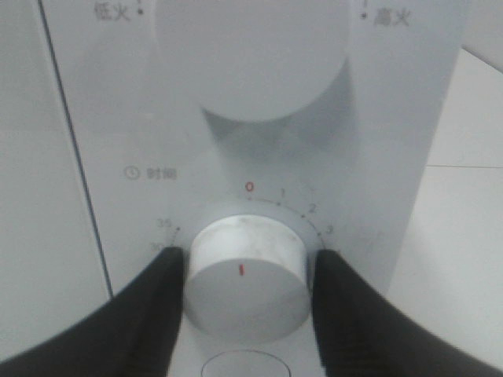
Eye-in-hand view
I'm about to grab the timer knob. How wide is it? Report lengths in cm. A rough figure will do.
Close to 3 centimetres.
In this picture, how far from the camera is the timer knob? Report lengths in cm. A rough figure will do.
Roughly 10 centimetres.
